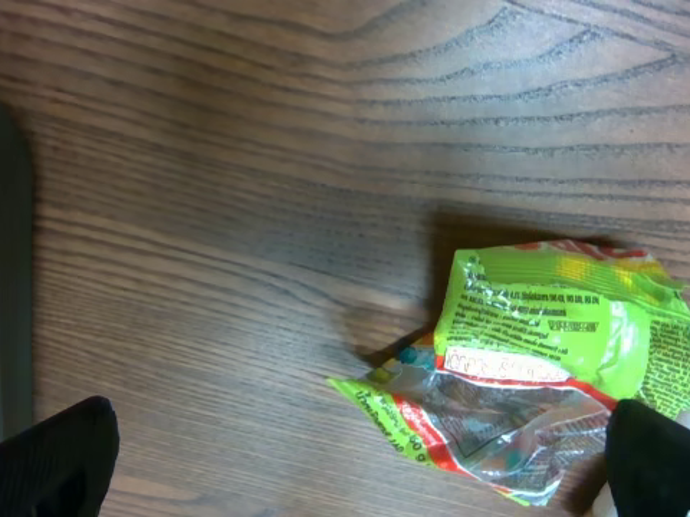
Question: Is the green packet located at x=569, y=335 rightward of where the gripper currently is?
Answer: Yep.

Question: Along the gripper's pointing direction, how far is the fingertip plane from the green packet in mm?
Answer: 62 mm.

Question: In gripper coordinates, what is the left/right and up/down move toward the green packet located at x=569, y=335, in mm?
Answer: Right 75 mm and down 22 mm.

